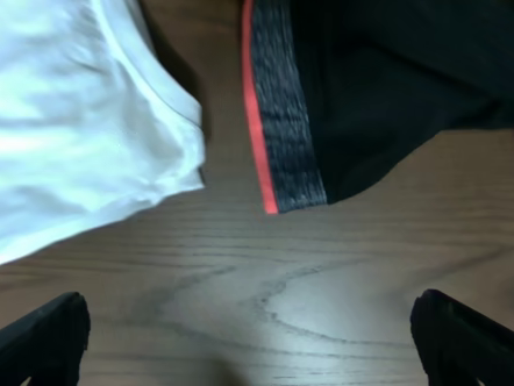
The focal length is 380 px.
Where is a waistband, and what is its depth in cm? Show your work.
Location: (277, 95)
Edges: (243, 92), (301, 84)
Size in pixels = sqrt((301 - 243)^2 + (92 - 84)^2) = 59 px
Real size ≈ 4.1 cm
Distance from the camera = focal length * real size / size in pixels = 380 * 4.1 / 59 = 26.4 cm
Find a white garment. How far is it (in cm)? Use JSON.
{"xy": [5, 106], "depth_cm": 21.8}
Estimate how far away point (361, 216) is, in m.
0.298
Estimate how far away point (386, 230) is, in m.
0.300
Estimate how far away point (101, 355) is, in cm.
31.5
